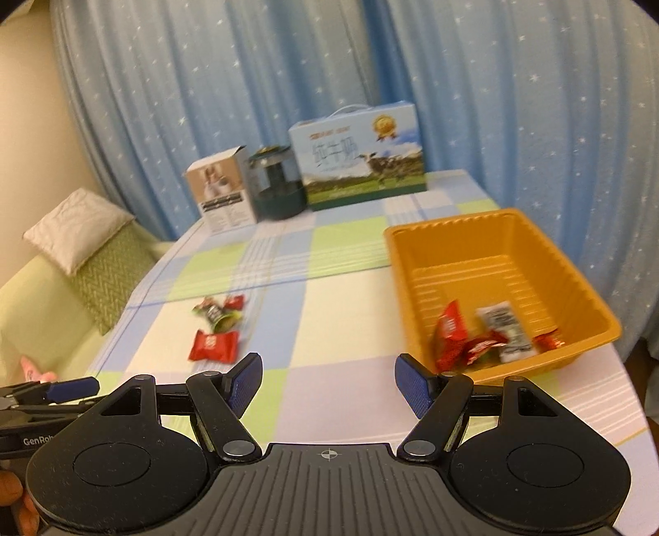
range to the red packet near [214, 346] (cm) = 38.5
range to the orange tray near [428, 243] (cm) = 42.7
range to the point at [85, 224] (cm) = 101.7
range to the point at [470, 83] (cm) = 61.3
range to the point at [282, 136] (cm) = 90.6
range to the point at [364, 458] (cm) = 5.5
the point at [157, 522] depth (cm) = 3.3
